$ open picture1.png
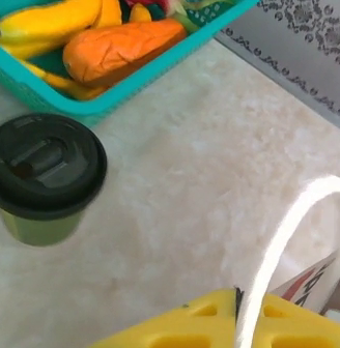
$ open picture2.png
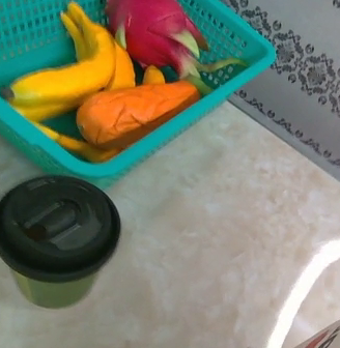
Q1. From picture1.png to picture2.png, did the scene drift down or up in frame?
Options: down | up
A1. down

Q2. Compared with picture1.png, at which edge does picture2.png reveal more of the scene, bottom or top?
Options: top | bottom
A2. top

